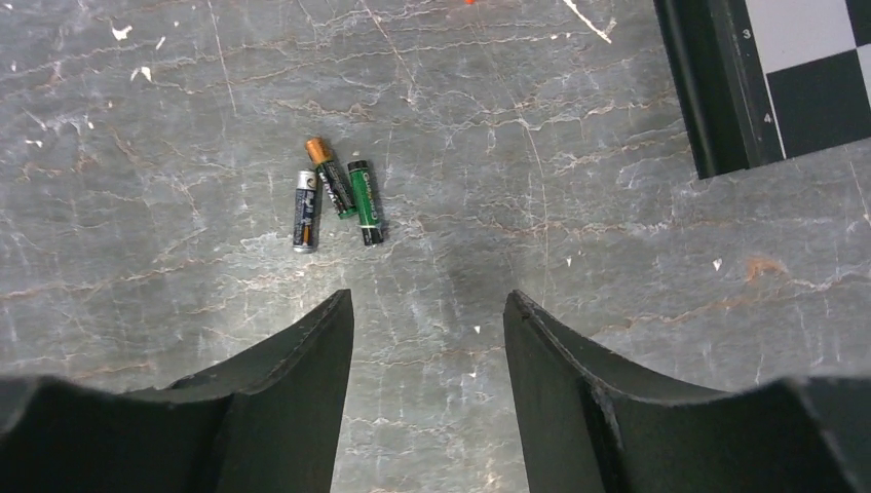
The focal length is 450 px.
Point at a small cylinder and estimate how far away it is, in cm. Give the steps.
Location: (357, 168)
Endpoints: (357, 162), (374, 244)
Size in pixels = √((374 − 357)² + (244 − 162)²) = 84 px
True size ≈ 4.2 cm
Distance from the camera = focal length × true size ÷ size in pixels = 450 × 4.2 ÷ 84 = 22.5 cm
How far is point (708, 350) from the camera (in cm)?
22.0
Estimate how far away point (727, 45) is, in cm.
18.1
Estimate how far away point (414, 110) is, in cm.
22.6
